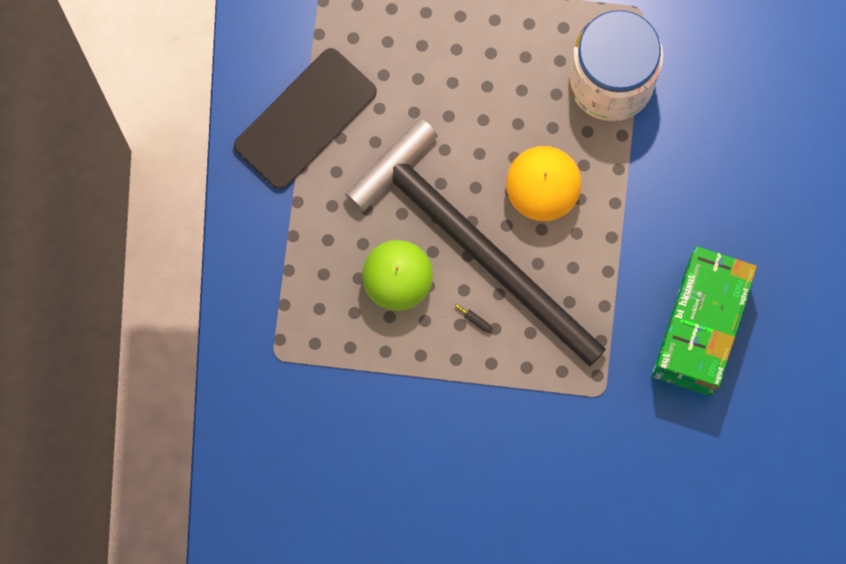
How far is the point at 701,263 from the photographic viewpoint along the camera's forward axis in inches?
96.08

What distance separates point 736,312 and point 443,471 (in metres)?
0.33

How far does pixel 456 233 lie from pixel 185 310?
36.65 inches

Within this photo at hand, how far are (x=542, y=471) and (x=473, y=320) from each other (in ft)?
0.55

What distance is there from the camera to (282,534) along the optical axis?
2461 millimetres

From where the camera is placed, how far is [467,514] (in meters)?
2.46

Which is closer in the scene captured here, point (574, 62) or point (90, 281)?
point (574, 62)

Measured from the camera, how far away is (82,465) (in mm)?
3018

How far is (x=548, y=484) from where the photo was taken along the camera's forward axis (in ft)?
8.11

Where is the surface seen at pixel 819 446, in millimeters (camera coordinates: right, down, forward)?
(400, 166, 2478)

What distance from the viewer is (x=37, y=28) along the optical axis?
2584 millimetres

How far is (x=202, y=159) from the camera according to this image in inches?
133.41

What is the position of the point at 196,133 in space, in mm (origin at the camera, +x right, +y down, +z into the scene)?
(-314, -205, 3396)

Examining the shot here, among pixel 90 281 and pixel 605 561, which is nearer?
pixel 605 561

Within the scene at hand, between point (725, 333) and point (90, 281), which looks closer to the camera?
point (725, 333)

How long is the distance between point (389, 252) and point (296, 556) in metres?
0.32

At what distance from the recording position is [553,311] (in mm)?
2476
